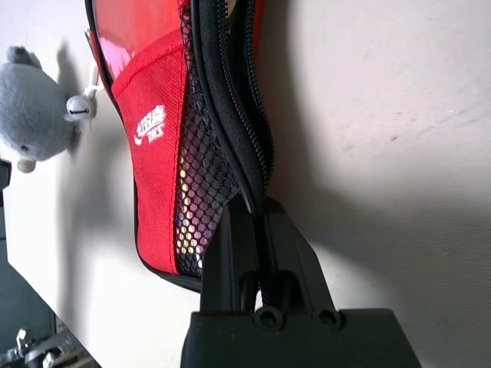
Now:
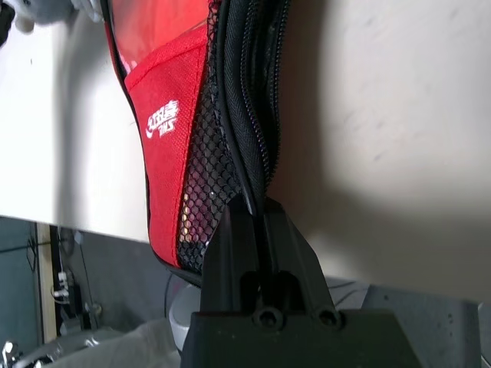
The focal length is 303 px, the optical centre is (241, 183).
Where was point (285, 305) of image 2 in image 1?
on the gripper
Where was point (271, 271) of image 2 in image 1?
on the gripper
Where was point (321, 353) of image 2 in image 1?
on the gripper
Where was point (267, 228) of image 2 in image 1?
on the gripper
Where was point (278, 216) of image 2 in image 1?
on the gripper
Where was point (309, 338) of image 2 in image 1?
on the gripper
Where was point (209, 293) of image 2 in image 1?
on the gripper
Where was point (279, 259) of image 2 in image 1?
on the gripper
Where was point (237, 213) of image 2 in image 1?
on the gripper
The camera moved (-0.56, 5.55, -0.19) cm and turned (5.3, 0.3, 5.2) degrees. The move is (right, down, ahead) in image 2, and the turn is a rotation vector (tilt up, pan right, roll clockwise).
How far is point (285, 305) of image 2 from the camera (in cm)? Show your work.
Match in image 1: it moves with the camera, so can't triangulate
Estimated depth ~ 8.8 cm
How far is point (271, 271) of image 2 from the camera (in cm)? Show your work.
Match in image 1: it moves with the camera, so can't triangulate
Estimated depth ~ 8.8 cm
